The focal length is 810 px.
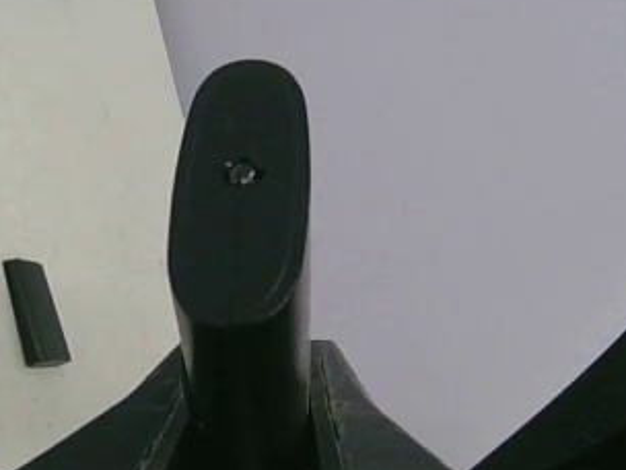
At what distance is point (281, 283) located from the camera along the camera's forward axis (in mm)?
80

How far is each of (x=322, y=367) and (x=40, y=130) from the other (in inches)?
18.89

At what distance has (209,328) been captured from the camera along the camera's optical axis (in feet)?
0.258

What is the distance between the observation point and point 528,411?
0.836m

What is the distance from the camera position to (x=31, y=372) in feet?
1.461

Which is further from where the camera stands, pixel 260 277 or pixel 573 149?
pixel 573 149

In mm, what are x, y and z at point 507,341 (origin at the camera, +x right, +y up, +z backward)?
(204, -112, -855)

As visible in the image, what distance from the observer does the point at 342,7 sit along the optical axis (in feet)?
3.148

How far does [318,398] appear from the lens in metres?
0.108

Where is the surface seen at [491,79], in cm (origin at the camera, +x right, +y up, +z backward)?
(19.7, 17.2, -91.0)

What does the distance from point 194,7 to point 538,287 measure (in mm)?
526

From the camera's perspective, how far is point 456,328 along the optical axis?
2.840 ft

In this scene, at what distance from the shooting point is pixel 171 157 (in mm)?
845

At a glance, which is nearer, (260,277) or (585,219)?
(260,277)

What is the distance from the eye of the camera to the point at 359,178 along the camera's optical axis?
0.915 meters

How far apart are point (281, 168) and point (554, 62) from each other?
87.6 centimetres

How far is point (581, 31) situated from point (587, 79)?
0.055m

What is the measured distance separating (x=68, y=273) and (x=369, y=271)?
42.6 cm

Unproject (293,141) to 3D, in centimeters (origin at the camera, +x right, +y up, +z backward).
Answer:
(-0.2, 1.0, -8.9)

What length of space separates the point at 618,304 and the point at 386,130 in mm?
310
